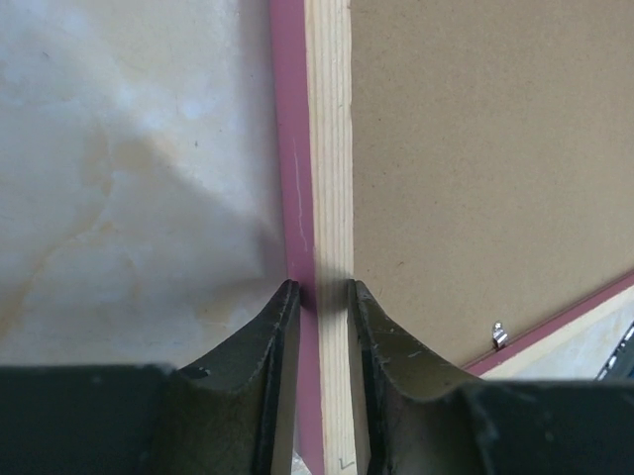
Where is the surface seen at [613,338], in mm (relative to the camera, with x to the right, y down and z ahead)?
(256, 88, 361)

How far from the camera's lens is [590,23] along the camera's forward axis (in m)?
0.20

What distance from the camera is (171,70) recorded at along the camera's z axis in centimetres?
11.7

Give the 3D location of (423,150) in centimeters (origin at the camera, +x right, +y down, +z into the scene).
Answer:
(4.2, -3.5, 17.0)

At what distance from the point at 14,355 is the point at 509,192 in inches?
8.12

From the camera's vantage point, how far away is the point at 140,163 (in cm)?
11.9

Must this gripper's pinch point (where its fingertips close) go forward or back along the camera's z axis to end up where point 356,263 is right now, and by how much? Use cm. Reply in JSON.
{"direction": "forward", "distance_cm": 2.1}

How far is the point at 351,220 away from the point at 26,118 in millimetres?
92

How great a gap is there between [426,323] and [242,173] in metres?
0.12

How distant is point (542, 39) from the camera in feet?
0.62

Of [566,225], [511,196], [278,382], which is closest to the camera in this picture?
[278,382]

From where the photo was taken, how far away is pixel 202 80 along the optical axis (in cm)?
12.1

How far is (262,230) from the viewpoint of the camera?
5.75 inches

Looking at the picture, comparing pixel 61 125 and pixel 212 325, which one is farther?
pixel 212 325

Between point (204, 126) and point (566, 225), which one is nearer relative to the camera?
point (204, 126)

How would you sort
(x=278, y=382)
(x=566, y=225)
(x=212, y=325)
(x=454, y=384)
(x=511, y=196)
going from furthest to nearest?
(x=566, y=225)
(x=511, y=196)
(x=212, y=325)
(x=278, y=382)
(x=454, y=384)

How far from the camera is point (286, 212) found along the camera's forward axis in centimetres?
14.5

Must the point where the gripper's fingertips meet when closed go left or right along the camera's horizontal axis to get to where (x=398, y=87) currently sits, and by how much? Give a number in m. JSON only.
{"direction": "right", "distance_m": 0.027}

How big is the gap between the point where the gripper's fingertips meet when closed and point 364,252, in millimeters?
29

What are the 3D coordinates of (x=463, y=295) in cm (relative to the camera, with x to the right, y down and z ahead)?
(7.3, 2.9, 21.3)

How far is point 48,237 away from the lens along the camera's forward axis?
112 millimetres

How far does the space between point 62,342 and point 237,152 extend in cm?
7.5

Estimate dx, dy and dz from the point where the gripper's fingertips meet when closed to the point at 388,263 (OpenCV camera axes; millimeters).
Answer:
(27, -8, 29)

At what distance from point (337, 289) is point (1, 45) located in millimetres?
111

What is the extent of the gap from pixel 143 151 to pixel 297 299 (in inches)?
2.50

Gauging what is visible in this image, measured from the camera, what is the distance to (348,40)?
121 mm
